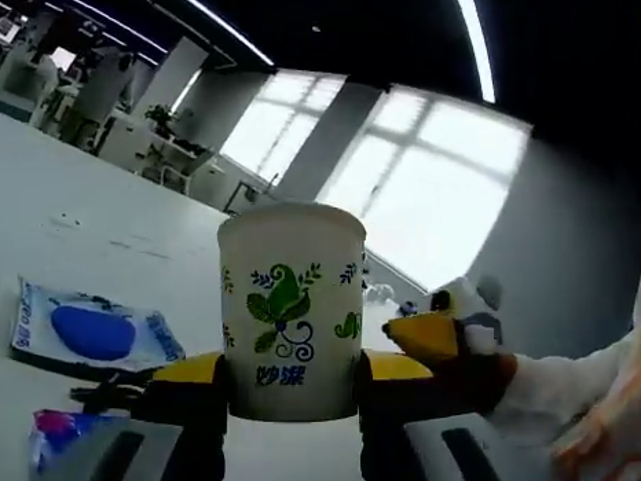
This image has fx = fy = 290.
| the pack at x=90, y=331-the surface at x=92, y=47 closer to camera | The pack at x=90, y=331. |
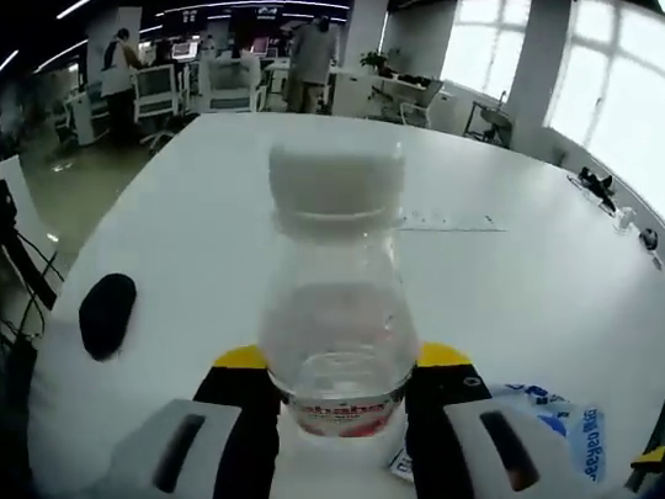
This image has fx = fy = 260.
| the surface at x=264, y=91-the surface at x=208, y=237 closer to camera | The surface at x=208, y=237. |
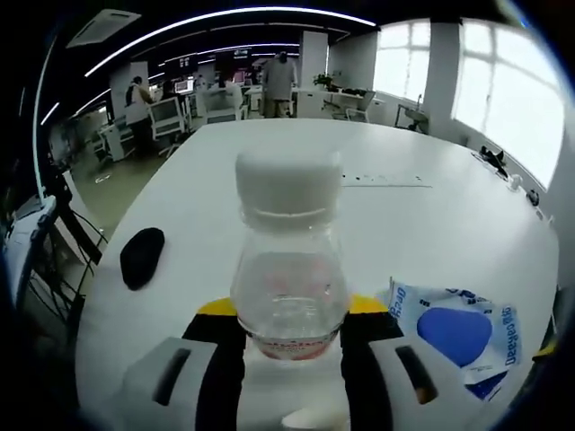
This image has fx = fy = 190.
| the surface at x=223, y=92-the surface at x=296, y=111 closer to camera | The surface at x=223, y=92. |
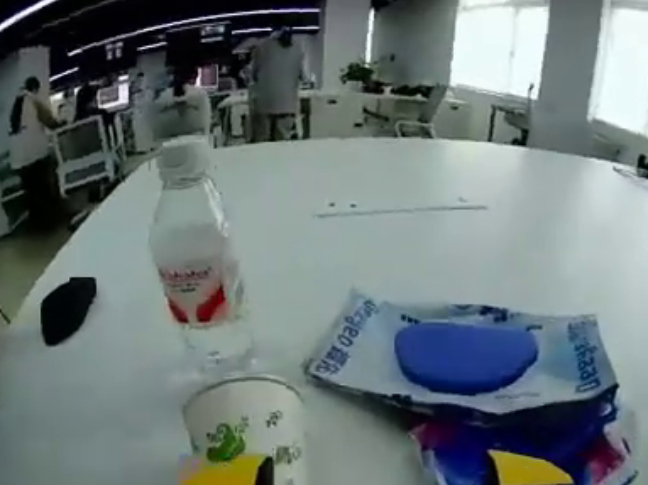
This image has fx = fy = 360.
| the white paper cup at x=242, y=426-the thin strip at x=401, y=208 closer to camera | The white paper cup. |
